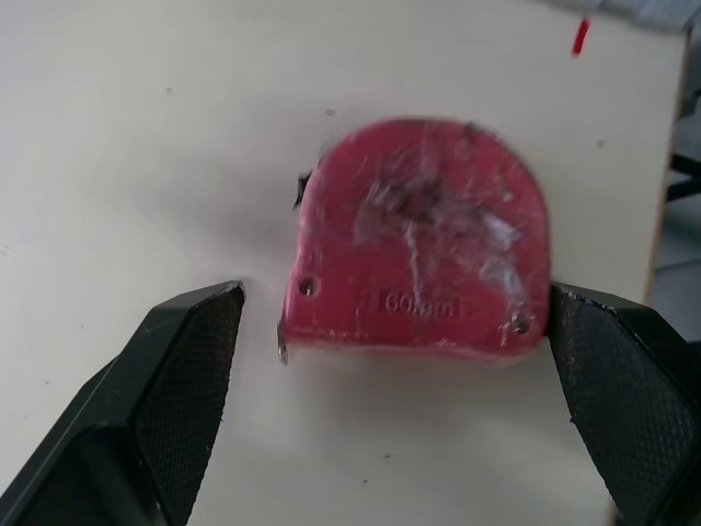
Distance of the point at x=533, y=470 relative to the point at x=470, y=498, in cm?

approximately 1.4 cm

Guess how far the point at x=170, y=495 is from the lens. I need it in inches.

approximately 2.5 in

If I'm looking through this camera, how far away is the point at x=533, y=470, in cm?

approximately 8.6 cm

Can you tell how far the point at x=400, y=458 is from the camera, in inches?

approximately 3.6 in

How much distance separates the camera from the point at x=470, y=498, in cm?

approximately 8.6 cm

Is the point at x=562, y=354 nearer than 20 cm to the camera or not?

yes

